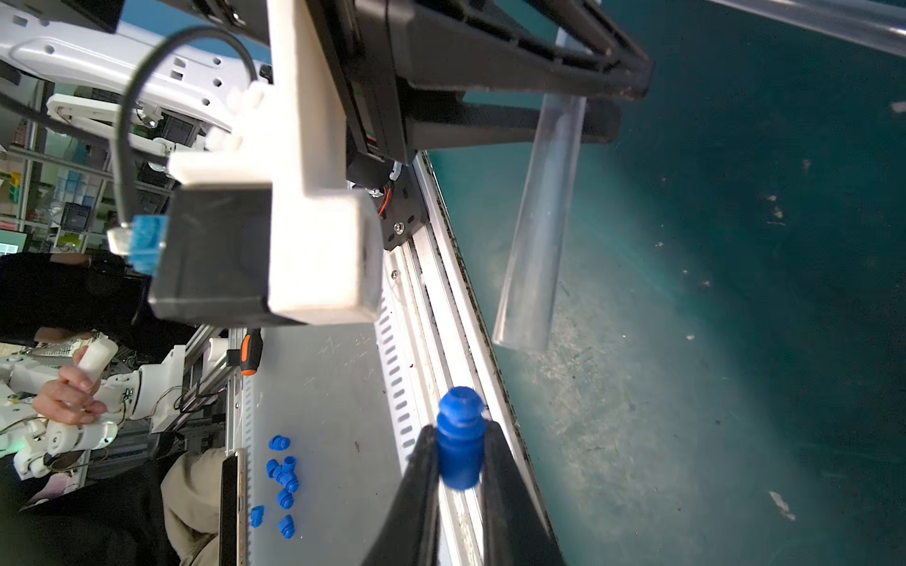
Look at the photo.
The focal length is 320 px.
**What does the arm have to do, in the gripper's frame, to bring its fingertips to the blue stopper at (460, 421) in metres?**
0.001 metres to the right; 0.017 metres up; 0.006 metres back.

